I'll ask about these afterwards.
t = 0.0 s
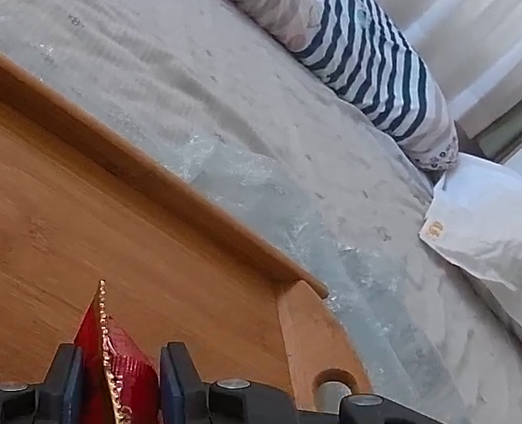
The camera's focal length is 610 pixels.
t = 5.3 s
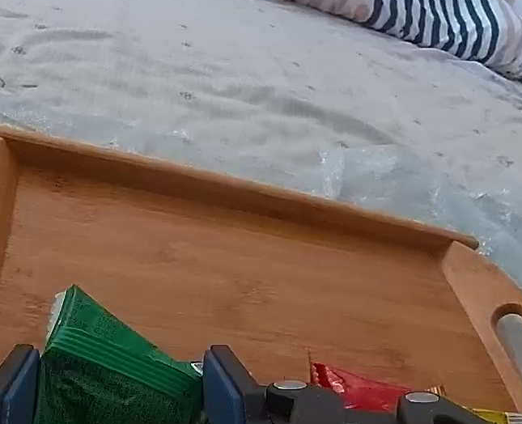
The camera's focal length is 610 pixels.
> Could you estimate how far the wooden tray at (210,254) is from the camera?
33.5 cm.
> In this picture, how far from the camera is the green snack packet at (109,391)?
14.0 cm.
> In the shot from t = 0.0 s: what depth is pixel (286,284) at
39.0 cm.
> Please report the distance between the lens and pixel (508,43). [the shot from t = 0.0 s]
177.4 cm.
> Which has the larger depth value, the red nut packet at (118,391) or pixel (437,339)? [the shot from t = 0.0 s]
Pixel (437,339).
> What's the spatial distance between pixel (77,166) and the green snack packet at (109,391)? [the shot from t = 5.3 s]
22.6 cm.
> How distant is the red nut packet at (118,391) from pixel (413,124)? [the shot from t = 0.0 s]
135.9 cm.
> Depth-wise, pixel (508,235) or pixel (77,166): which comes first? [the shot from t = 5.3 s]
Pixel (77,166).
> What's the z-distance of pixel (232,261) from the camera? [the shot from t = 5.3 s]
33.9 cm.
